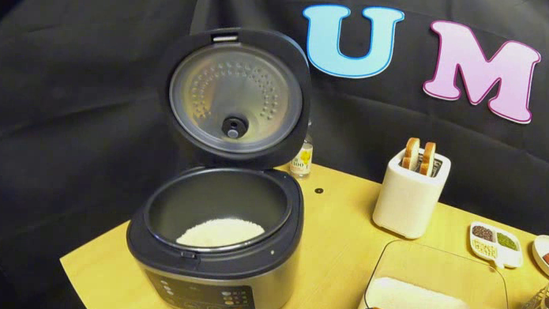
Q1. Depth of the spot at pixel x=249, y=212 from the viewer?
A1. 0.447 metres

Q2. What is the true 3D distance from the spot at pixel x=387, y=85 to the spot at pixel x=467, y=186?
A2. 0.433 metres

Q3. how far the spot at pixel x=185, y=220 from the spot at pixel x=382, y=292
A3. 0.354 metres

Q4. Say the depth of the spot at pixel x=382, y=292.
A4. 0.311 metres

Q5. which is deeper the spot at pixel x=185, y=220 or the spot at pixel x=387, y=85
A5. the spot at pixel x=387, y=85

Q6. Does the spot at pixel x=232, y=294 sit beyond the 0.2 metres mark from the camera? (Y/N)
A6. Y

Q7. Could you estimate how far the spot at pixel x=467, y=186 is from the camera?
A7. 0.607 metres

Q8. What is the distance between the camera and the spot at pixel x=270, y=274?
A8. 0.244 metres

